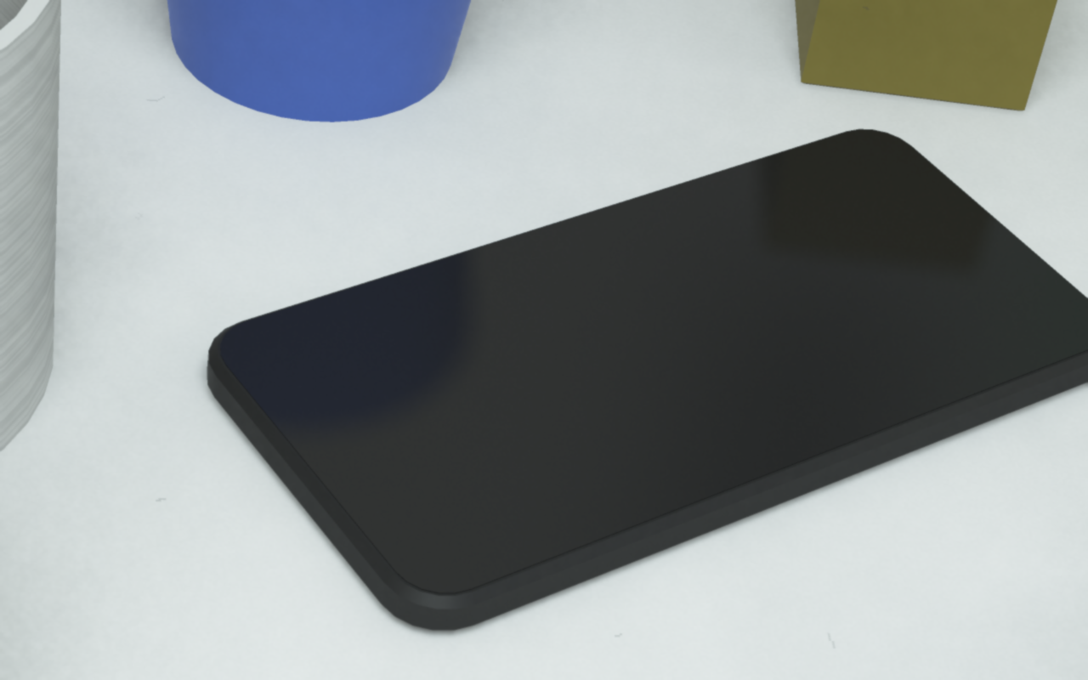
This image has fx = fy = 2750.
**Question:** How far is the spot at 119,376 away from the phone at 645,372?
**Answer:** 93 mm

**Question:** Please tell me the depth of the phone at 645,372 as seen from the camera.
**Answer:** 491 mm

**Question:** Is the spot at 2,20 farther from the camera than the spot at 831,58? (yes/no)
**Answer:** No

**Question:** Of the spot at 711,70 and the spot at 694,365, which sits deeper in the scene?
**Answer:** The spot at 711,70

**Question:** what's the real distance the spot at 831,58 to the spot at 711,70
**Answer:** 25 mm

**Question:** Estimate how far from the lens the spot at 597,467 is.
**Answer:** 470 mm

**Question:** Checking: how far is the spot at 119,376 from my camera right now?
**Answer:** 484 mm

